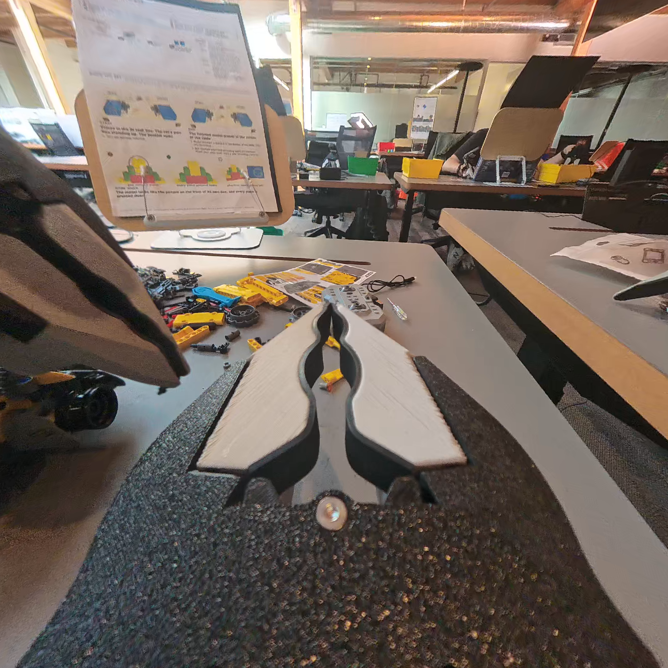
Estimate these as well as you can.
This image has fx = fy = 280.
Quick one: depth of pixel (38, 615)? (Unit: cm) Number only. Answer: 13.3
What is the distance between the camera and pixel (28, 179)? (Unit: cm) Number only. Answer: 12.7
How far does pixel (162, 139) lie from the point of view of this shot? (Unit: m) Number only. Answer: 0.497
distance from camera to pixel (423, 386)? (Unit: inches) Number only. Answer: 3.4
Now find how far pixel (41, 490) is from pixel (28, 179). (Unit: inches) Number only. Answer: 7.3
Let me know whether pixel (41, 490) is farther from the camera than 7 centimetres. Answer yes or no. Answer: Yes
